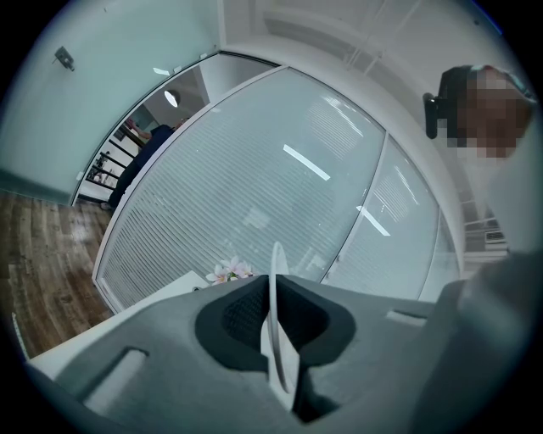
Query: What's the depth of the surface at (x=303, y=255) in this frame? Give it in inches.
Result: Around 22.6 inches.
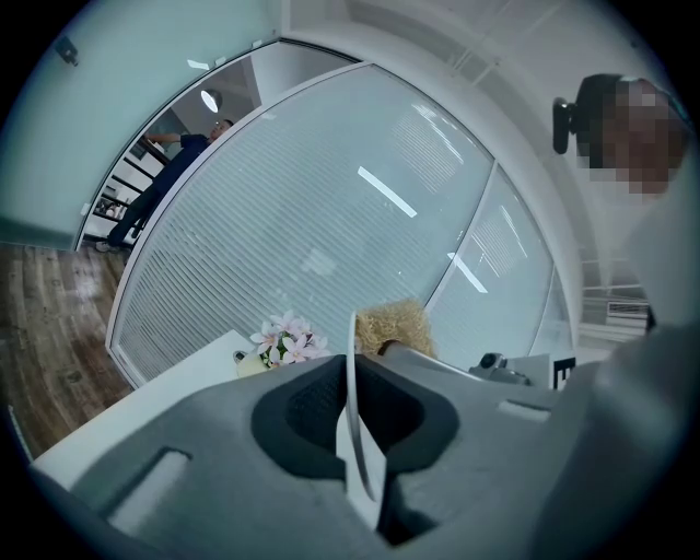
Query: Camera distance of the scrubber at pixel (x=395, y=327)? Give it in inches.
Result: It's about 4.7 inches away.
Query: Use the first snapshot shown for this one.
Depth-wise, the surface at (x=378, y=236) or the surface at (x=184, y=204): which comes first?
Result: That would be the surface at (x=184, y=204).
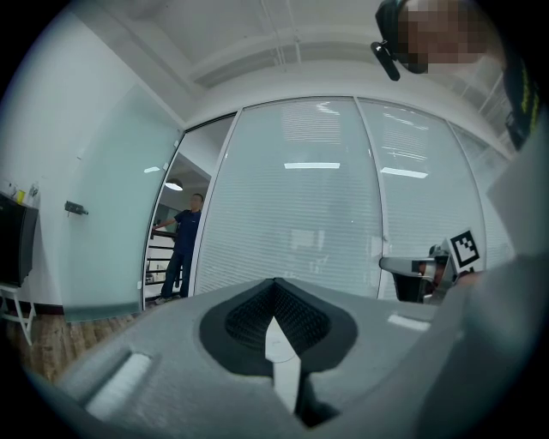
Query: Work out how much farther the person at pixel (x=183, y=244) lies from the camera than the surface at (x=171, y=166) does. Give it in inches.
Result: Approximately 8.2 inches.
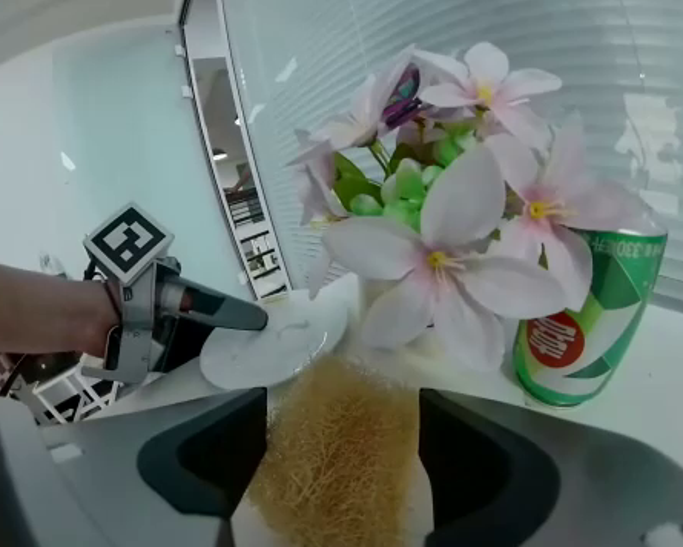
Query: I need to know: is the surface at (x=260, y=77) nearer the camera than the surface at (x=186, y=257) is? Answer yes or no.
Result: Yes.
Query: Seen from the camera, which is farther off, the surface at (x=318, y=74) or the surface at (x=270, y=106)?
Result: The surface at (x=270, y=106), it's more distant.
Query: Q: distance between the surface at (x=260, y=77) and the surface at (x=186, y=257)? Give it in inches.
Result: Looks like 52.2 inches.
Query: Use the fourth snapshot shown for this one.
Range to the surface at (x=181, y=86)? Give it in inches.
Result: Maybe 45.4 inches.
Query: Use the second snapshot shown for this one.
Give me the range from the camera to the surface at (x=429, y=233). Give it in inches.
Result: Somewhere near 25.4 inches.
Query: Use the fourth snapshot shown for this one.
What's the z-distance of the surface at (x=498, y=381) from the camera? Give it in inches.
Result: Around 4.9 inches.
